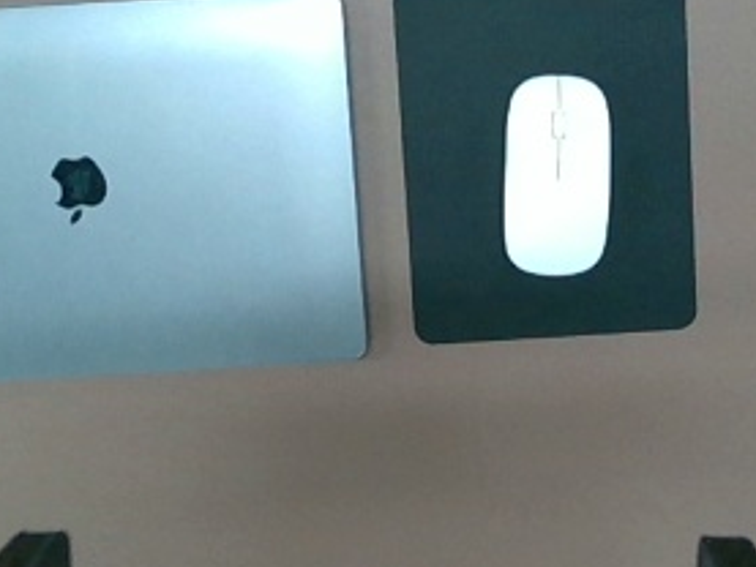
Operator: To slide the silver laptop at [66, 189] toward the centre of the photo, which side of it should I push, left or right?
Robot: left
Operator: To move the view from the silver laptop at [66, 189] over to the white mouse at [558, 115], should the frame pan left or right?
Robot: right
